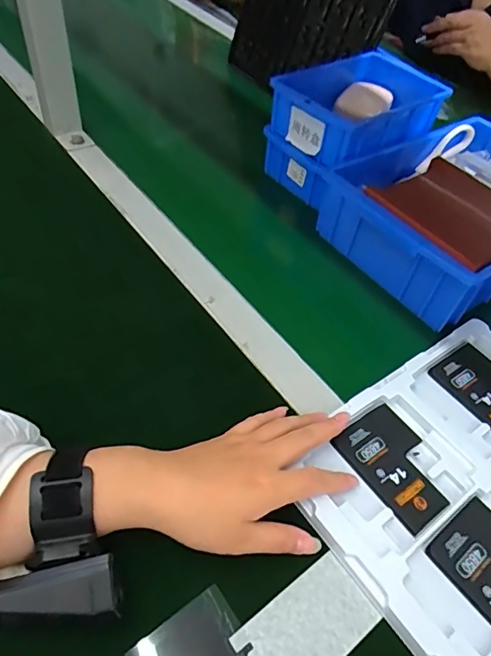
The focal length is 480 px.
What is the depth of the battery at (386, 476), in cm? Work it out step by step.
Edges: (356, 420), (439, 513)
Actual span: about 10.0 cm
Span in the image = sqrt((439 - 356)^2 + (513 - 420)^2) = 125 px
Distance from the camera = focal length * actual span / span in the image = 480 * 10.0 / 125 = 38.4 cm
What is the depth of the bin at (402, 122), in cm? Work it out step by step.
Edges: (275, 133), (450, 87)
Actual span: about 23.4 cm
Span in the image = sqrt((450 - 275)^2 + (133 - 87)^2) = 181 px
Distance from the camera = focal length * actual span / span in the image = 480 * 23.4 / 181 = 62.1 cm
